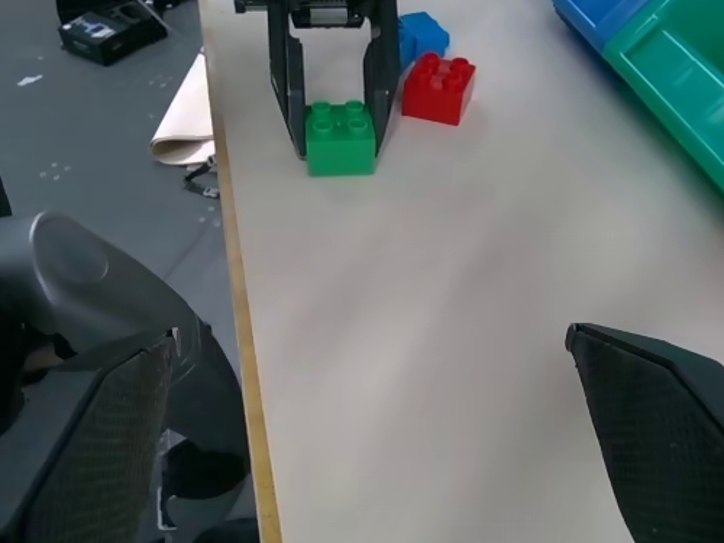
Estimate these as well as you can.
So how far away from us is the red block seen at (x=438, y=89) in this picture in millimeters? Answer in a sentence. The red block seen at (x=438, y=89) has a depth from the camera of 293 millimetres.
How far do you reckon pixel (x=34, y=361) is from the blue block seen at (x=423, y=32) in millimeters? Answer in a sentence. The direct distance between pixel (x=34, y=361) and the blue block seen at (x=423, y=32) works out to 335 millimetres.
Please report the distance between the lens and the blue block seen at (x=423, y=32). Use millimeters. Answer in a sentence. Seen from the camera, the blue block seen at (x=423, y=32) lies at a depth of 339 millimetres.
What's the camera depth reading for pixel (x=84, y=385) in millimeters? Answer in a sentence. Pixel (x=84, y=385) lies at roughly 70 millimetres from the camera.
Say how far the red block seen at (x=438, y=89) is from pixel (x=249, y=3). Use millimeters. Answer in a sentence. Between the red block seen at (x=438, y=89) and pixel (x=249, y=3), the distance is 102 millimetres.
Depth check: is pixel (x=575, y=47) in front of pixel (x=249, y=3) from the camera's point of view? No.
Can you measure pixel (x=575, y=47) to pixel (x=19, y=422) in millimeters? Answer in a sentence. The distance separating pixel (x=575, y=47) and pixel (x=19, y=422) is roughly 372 millimetres.
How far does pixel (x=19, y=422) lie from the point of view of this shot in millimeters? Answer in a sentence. Pixel (x=19, y=422) has a depth from the camera of 63 millimetres.
